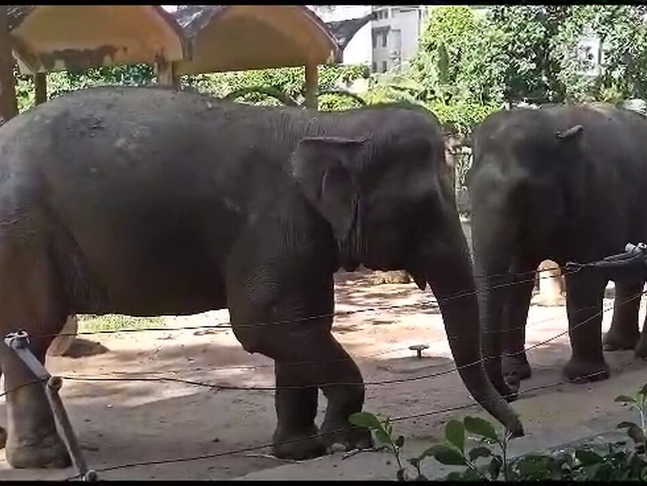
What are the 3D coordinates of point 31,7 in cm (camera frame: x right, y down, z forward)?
(-177, -143, 712)

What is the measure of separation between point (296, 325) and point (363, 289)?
5.66 metres

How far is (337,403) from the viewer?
457 cm

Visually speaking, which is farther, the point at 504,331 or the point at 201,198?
the point at 504,331

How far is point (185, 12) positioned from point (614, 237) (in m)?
3.67

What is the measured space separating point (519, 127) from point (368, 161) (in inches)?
53.9

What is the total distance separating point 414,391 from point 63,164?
238 cm

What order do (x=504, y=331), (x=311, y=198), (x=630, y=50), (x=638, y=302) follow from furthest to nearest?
(x=630, y=50), (x=638, y=302), (x=504, y=331), (x=311, y=198)

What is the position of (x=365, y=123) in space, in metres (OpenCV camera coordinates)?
(0.16, -0.46, 4.51)

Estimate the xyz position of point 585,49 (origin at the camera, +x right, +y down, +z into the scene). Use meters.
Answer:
(3.30, -2.43, 14.59)

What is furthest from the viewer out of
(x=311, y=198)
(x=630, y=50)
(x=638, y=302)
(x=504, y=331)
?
(x=630, y=50)

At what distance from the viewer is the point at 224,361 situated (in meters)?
6.99

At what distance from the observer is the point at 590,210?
5746 mm

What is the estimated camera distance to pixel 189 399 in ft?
19.0

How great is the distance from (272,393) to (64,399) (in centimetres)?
105

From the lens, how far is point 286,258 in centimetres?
435

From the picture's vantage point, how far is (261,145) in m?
4.50

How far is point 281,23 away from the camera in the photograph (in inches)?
334

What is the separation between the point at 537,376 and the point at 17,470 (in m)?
2.98

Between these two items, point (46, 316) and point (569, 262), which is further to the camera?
point (569, 262)

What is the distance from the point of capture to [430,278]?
4417mm

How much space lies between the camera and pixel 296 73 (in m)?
13.7

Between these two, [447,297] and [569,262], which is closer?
[447,297]
